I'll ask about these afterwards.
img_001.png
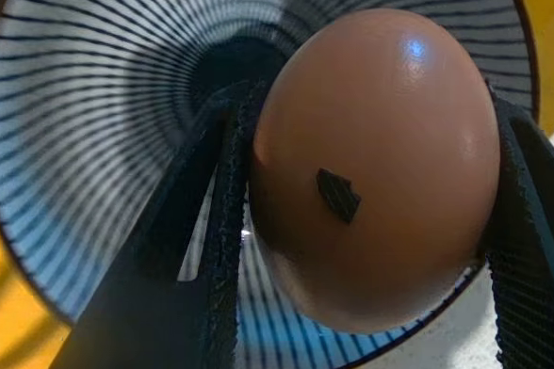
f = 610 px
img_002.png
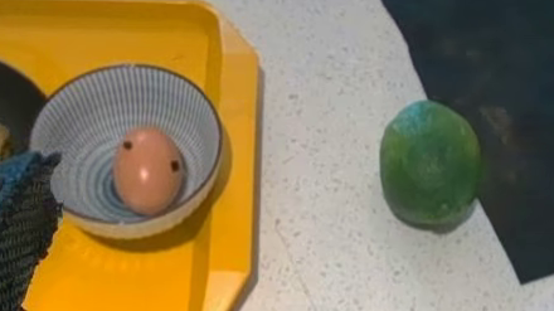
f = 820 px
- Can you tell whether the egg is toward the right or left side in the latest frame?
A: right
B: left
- B
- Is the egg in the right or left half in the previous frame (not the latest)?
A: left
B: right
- B
